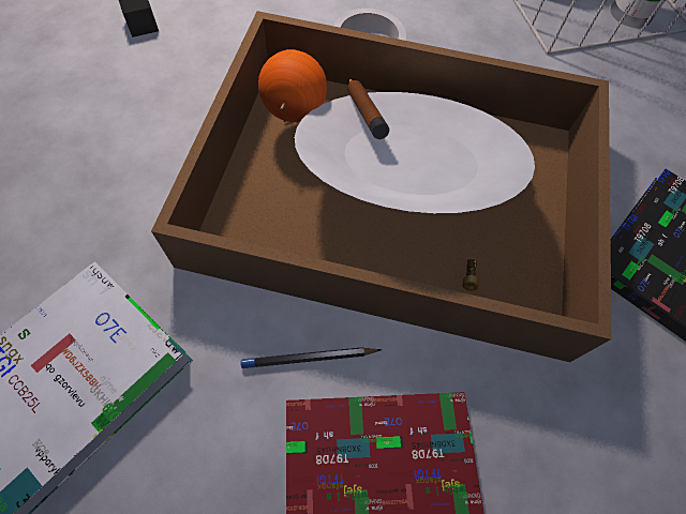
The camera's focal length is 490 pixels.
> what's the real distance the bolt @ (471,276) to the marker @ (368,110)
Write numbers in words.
one hundred ninety-three millimetres
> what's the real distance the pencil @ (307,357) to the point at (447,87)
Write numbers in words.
three hundred fifty-seven millimetres
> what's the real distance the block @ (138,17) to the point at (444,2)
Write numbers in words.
four hundred fourteen millimetres
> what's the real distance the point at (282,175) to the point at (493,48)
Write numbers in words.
three hundred forty-seven millimetres
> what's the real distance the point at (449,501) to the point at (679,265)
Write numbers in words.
three hundred thirty-six millimetres
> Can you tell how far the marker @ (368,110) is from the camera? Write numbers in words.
four hundred eighty-six millimetres
